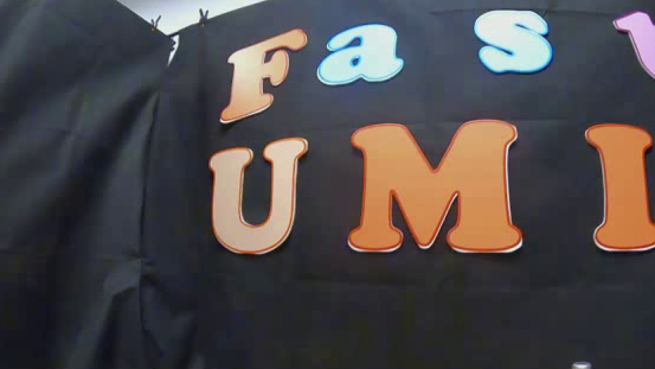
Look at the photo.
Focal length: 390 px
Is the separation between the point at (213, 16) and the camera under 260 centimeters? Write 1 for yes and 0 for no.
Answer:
1
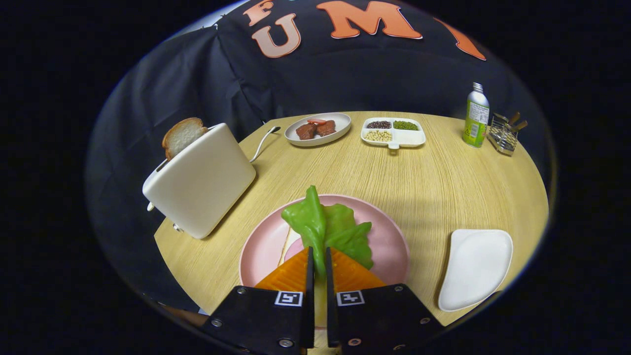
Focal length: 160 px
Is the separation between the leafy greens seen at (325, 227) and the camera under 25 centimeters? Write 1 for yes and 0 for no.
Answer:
1
